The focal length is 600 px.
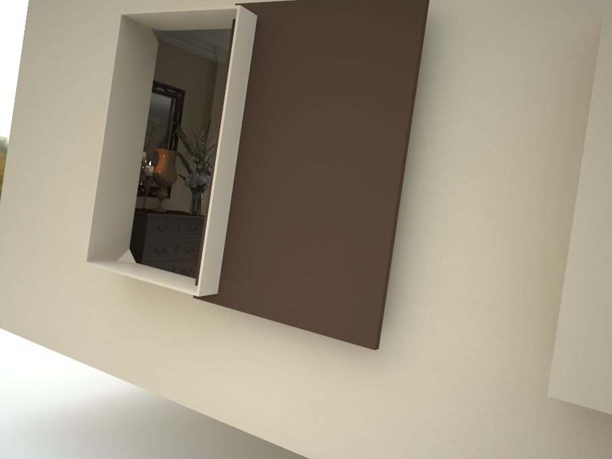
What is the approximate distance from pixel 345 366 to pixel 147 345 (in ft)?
4.00

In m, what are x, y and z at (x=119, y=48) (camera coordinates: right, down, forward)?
(-1.00, -0.97, 3.13)

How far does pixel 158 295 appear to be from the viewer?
3278 mm

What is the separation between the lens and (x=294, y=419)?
2813 mm

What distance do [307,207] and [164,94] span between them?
296 cm

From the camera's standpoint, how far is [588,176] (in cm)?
194

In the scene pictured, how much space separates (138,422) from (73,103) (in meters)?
2.44

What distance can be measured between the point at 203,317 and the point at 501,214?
1.59 metres

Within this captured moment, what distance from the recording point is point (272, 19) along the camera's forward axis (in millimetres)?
2772

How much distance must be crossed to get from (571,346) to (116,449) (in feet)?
10.7

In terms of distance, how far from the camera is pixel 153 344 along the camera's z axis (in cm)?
328

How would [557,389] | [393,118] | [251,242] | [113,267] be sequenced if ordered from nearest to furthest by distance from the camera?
[557,389], [393,118], [251,242], [113,267]

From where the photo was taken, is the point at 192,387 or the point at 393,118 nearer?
the point at 393,118

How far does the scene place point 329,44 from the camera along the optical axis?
261cm

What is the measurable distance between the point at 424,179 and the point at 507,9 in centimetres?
75

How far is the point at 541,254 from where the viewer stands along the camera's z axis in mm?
2274

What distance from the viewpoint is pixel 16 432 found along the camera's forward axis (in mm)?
4145

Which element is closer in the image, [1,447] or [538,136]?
[538,136]

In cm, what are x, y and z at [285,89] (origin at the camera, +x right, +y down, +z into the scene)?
(-10, -65, 273)

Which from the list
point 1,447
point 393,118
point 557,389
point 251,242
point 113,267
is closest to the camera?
point 557,389

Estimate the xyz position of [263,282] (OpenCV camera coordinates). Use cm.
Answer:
(-20, 24, 277)

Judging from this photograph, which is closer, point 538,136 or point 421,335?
point 538,136

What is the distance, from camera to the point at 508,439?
2.33 metres
